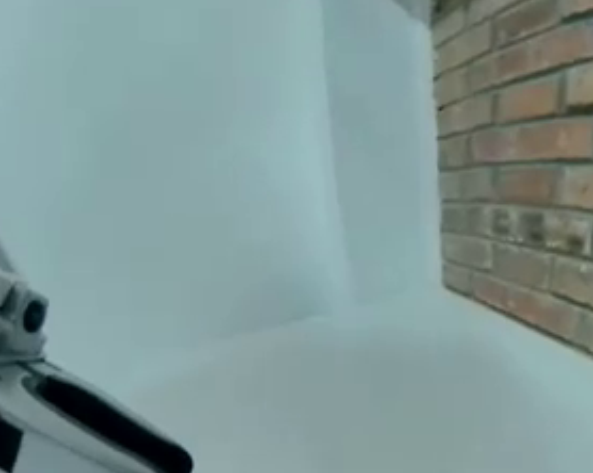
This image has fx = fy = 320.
1. Relative to the camera, is the spot at (545, 365) nearer than the spot at (540, 344)?
a. No
b. Yes
b
2. Judge whether the spot at (222, 120) lies more than 40 in away from the camera.
a. No
b. Yes
a
3. What's the length of the vector from the spot at (222, 120) to the spot at (540, 344)?
a. 66.6 in
b. 40.3 in
c. 24.4 in
c
4. Can you measure the spot at (190, 416) to the spot at (545, 365)?
a. 46.0 in
b. 28.0 in
c. 17.0 in
c
5. What's the range from the camera to the spot at (203, 88)?
a. 24.0 in
b. 8.3 in
c. 14.1 in
a
